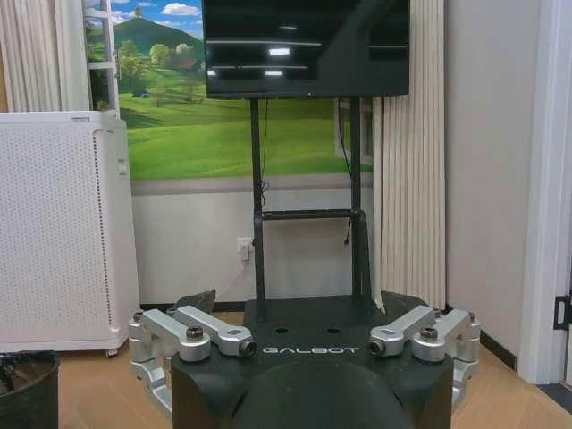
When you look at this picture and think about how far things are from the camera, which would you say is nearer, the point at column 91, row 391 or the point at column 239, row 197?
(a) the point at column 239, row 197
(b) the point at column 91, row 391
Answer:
b
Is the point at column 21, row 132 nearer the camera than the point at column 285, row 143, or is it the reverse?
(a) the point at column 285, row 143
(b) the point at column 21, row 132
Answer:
b
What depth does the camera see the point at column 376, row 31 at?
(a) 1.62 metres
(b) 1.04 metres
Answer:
a
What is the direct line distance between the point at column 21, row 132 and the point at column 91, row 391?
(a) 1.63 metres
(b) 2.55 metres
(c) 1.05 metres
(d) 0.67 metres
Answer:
c
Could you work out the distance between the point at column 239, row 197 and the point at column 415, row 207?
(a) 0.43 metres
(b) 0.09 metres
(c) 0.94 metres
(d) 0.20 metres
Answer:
c
